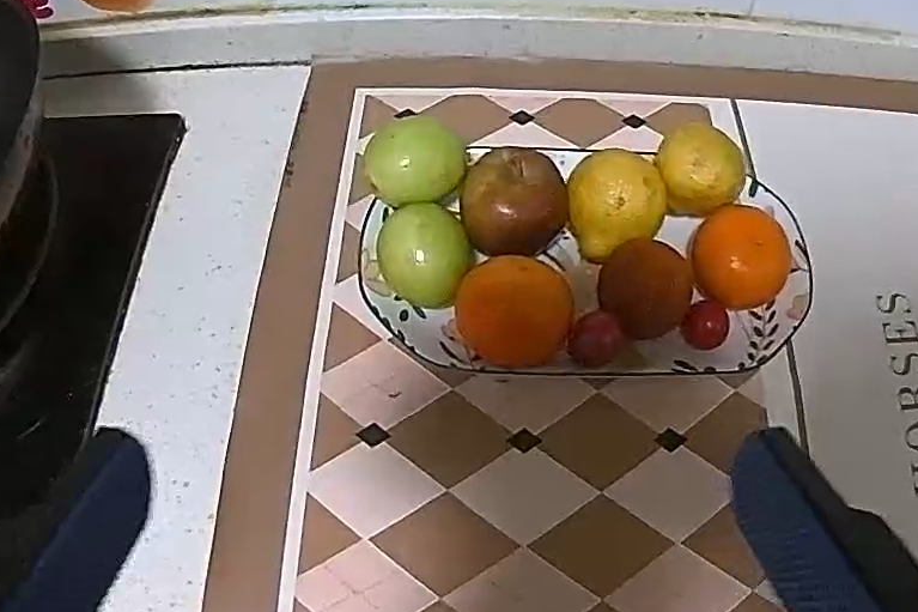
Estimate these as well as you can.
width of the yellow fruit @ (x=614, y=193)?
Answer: 5.9 centimeters
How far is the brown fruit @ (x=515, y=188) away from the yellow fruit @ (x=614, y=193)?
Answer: 5.7 centimeters
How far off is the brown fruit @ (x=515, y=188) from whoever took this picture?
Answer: 41.6 centimeters
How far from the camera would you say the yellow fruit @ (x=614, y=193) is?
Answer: 41.1 centimeters
